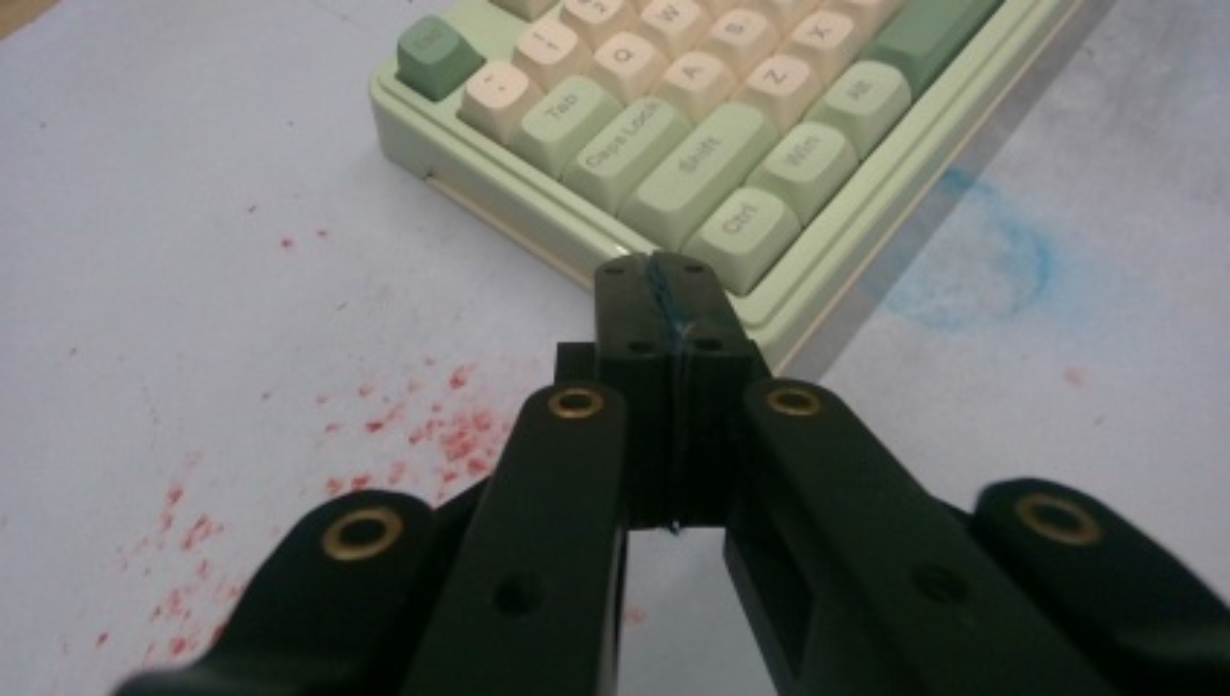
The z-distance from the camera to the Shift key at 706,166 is 14 centimeters.
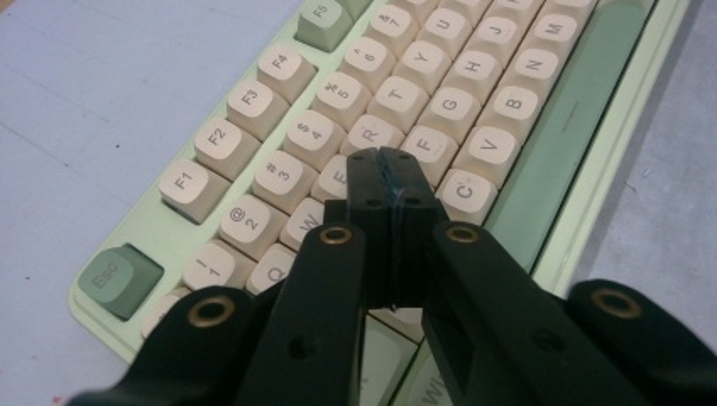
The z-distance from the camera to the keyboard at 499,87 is 13 centimeters.
